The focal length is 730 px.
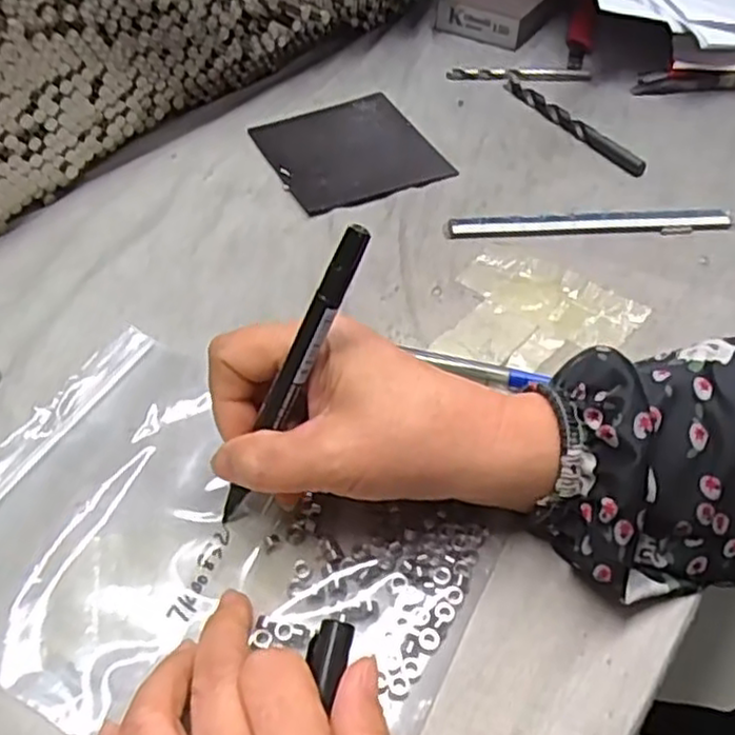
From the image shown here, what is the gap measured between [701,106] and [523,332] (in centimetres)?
25.3

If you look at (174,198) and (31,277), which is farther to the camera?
(174,198)

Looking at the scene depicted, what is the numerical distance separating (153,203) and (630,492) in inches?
12.20

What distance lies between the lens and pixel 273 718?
0.664ft

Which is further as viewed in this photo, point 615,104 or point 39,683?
point 615,104

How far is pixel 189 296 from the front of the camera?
0.373m

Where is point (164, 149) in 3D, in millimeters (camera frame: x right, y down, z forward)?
(-127, -137, 455)

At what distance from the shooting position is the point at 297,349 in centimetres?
25.5

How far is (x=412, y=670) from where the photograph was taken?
0.833 ft

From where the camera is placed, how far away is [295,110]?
0.483m

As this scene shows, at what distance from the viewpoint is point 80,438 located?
1.022 feet

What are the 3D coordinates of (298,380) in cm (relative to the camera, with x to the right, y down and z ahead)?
(-2.4, 0.5, 25.1)

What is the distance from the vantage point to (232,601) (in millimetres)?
261

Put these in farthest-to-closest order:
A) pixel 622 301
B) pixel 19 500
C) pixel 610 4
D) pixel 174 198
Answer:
pixel 610 4 → pixel 174 198 → pixel 622 301 → pixel 19 500

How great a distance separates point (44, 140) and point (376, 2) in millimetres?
274

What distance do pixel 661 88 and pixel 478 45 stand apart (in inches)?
5.39

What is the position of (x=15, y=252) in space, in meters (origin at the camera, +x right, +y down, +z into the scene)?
(-0.192, -0.063, 0.397)

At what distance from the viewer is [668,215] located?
16.24 inches

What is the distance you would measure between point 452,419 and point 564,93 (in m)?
0.345

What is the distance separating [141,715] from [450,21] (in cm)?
51.8

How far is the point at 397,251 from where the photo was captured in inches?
15.52

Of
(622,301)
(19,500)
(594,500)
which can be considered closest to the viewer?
(594,500)

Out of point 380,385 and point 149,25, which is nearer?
point 380,385
